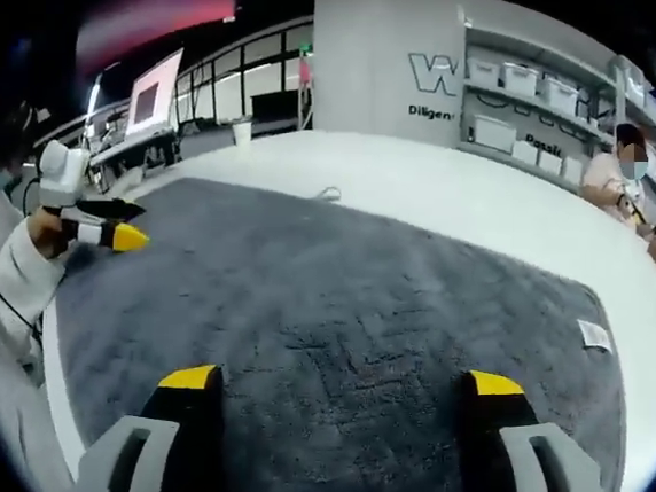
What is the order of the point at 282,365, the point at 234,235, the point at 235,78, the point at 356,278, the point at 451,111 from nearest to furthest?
1. the point at 282,365
2. the point at 356,278
3. the point at 234,235
4. the point at 451,111
5. the point at 235,78

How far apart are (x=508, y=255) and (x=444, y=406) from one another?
0.187 metres

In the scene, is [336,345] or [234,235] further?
[234,235]

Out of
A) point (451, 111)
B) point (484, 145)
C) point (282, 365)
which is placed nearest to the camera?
point (282, 365)

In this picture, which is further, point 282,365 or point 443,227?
point 443,227

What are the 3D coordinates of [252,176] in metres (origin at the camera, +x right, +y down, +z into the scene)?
(-0.137, -0.129, 0.418)

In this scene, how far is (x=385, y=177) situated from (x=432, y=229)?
0.193 meters

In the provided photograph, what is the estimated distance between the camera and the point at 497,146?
1655 millimetres

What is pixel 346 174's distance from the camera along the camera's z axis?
40.8 centimetres

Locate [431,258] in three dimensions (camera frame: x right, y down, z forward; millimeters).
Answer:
(89, 10, 195)

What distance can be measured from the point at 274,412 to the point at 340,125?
3000 mm

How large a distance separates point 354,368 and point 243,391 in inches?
2.32

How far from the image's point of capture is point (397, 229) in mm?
238

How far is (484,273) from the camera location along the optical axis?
0.580 feet

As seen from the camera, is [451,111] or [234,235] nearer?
[234,235]

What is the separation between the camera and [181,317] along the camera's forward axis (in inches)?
5.52

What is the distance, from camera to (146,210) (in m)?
0.314

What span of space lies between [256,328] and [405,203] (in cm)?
24.3

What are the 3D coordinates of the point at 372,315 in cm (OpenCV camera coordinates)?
(2.7, 4.3, 14.4)

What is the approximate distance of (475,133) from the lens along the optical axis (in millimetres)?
1718

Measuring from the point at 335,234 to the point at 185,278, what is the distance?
142 mm

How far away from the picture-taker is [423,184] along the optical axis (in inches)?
15.10

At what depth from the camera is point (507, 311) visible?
13.9 cm
